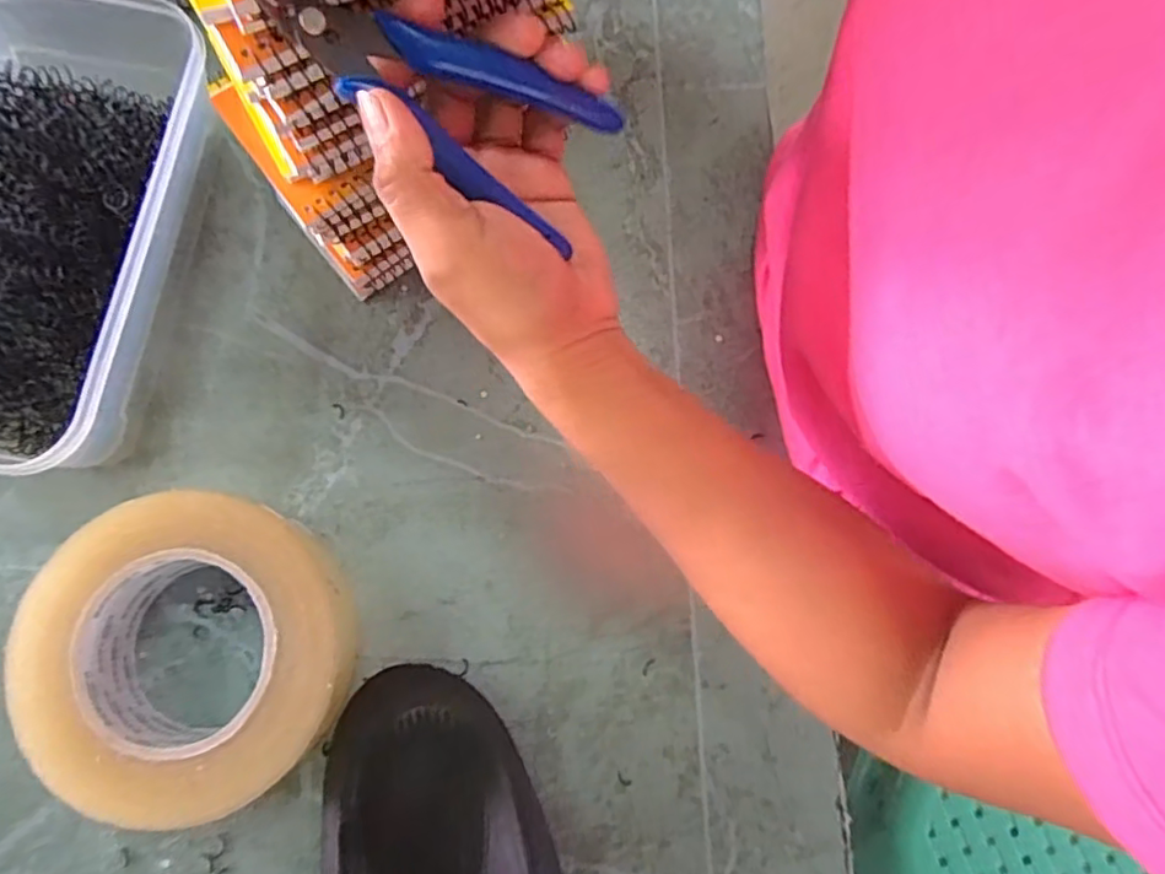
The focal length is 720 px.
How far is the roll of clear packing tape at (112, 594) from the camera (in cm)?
31.5
